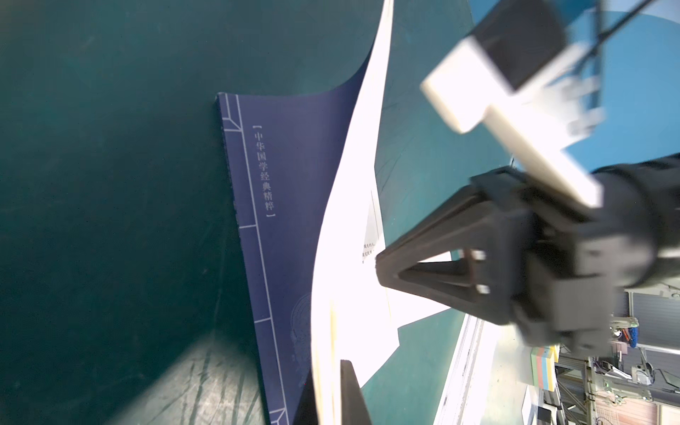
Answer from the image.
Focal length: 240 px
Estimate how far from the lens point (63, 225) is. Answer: About 0.087 m from the camera.
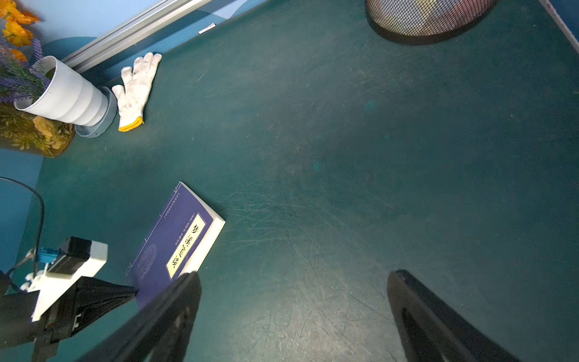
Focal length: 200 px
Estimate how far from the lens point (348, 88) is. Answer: About 0.331 m from the camera.
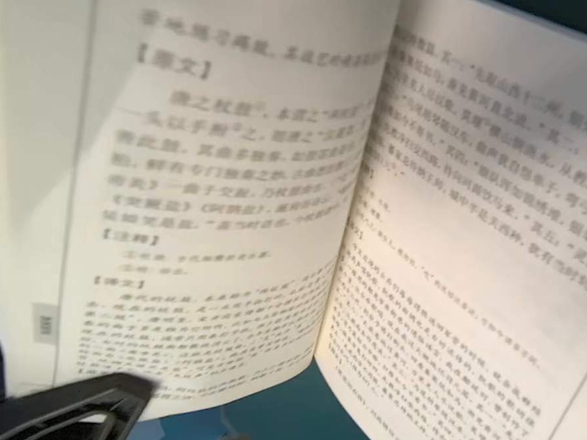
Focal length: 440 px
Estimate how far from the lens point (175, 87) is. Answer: About 0.104 m from the camera.
